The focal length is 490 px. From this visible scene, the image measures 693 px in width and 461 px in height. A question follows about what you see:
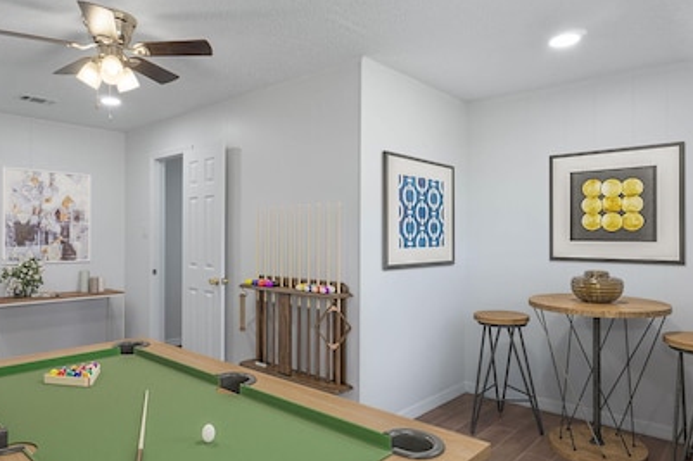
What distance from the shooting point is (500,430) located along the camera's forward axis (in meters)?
3.44

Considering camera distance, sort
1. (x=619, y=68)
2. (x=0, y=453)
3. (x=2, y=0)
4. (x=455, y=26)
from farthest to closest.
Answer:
1. (x=619, y=68)
2. (x=455, y=26)
3. (x=2, y=0)
4. (x=0, y=453)

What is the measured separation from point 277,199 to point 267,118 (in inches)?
25.3

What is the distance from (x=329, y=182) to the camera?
3349 millimetres

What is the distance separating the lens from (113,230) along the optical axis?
197 inches

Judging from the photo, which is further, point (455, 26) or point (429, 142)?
point (429, 142)

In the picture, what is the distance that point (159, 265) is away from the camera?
4666 millimetres

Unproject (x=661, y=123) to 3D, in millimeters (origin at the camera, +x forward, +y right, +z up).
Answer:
(3463, 1992, 689)

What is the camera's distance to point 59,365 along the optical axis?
202cm

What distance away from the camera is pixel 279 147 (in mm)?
3663

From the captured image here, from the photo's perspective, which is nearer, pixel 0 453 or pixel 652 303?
pixel 0 453

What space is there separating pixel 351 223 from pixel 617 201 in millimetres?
1840

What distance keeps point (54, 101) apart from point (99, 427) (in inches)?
137

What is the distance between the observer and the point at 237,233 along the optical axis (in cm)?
397

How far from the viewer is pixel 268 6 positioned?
243 centimetres

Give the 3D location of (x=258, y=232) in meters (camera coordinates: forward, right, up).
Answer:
(3.79, -0.71, -0.01)

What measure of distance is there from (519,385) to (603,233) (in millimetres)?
1325

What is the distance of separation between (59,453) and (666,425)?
12.0ft

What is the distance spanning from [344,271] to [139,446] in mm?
2160

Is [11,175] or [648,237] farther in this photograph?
[11,175]

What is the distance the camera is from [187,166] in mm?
4234

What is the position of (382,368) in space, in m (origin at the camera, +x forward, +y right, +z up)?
(3.32, 0.22, -0.93)

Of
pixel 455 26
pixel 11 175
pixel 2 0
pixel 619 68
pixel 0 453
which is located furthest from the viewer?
pixel 11 175
